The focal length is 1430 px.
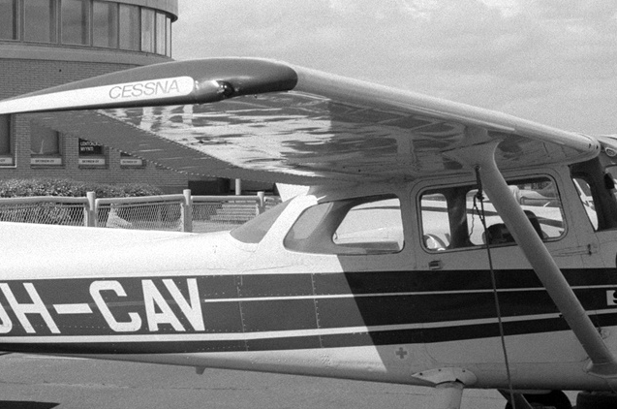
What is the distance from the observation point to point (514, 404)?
9.82 meters

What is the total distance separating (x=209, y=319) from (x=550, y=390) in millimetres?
2330

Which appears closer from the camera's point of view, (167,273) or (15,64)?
(167,273)

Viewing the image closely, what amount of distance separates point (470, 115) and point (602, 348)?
6.35 feet

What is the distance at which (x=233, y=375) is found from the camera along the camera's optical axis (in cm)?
1412

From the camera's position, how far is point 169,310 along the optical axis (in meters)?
9.75

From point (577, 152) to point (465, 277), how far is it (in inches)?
41.3

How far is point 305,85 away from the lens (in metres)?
6.17

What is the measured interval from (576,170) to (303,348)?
214 centimetres

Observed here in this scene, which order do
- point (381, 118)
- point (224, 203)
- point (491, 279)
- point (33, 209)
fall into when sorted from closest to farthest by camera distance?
point (381, 118), point (491, 279), point (33, 209), point (224, 203)

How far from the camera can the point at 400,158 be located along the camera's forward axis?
337 inches

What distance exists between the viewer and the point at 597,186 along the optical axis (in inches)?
361

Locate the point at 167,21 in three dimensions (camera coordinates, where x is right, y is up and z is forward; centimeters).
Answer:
(-502, 645, 5124)

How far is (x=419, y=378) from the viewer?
30.3ft

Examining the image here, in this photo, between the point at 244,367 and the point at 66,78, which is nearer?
the point at 244,367

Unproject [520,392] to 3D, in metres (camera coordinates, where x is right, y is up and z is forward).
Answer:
(1.51, -1.33, 10.10)

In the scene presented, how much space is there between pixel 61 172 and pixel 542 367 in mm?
37981

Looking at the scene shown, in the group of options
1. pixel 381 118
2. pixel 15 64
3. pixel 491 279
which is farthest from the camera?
pixel 15 64

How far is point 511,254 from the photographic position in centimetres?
908

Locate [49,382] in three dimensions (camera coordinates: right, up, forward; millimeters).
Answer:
(-2435, -1671, 13334)

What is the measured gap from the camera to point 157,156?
27.2ft

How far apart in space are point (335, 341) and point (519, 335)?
123 cm

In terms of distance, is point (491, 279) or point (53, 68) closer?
point (491, 279)
